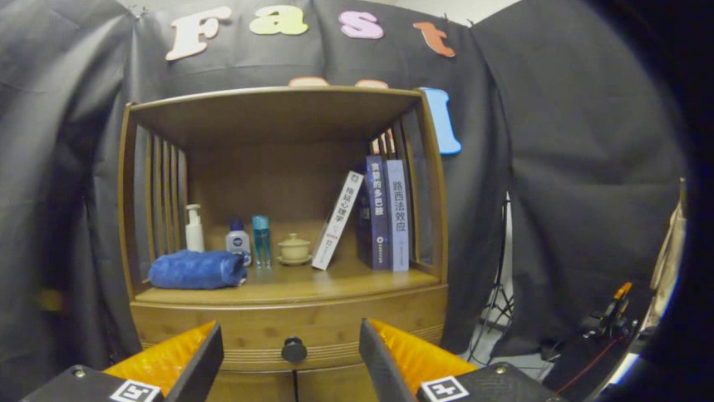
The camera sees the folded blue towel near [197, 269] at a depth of 386 mm.
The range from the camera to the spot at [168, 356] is 76 mm.
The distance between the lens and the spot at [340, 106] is 515 mm.
